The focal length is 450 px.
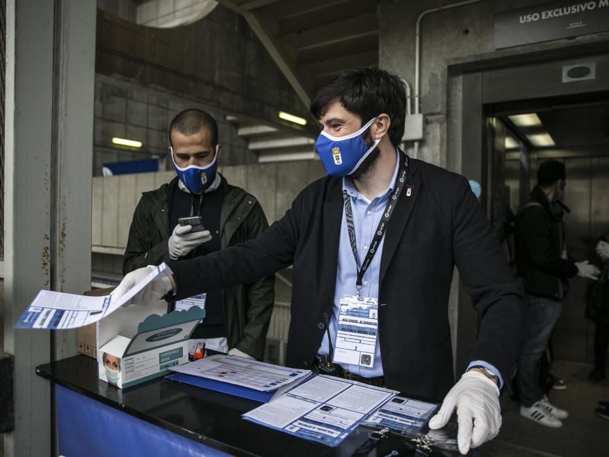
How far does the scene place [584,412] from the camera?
3806 mm

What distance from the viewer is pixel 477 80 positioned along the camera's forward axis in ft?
11.4

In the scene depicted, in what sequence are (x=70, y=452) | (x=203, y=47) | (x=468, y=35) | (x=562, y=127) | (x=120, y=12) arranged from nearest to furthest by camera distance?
(x=70, y=452)
(x=468, y=35)
(x=562, y=127)
(x=203, y=47)
(x=120, y=12)

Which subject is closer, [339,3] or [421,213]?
[421,213]

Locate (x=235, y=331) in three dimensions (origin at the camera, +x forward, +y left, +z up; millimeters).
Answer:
(2294, 346, -523)

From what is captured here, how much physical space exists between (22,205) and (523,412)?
12.6 feet

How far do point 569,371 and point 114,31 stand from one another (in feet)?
22.0

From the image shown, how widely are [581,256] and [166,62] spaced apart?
5924mm

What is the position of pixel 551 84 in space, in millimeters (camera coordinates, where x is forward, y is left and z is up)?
(3179, -1749, 1020)

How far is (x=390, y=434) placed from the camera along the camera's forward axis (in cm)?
104

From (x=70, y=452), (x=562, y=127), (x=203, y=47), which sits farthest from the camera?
(x=203, y=47)

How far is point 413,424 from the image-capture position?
1.10 metres

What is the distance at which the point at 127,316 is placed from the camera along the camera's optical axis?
151 cm

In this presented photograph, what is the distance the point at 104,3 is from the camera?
11741 millimetres

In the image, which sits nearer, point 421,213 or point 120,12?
point 421,213

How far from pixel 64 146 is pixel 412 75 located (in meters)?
2.73

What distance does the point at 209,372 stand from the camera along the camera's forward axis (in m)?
1.43

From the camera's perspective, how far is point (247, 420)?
112 cm

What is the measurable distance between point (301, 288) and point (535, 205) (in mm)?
2715

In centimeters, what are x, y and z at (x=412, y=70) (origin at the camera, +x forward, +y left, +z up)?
(356, -85, 125)

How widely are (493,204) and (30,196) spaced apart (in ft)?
11.1

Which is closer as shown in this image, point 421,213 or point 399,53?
point 421,213

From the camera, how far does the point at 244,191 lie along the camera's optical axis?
8.15 feet
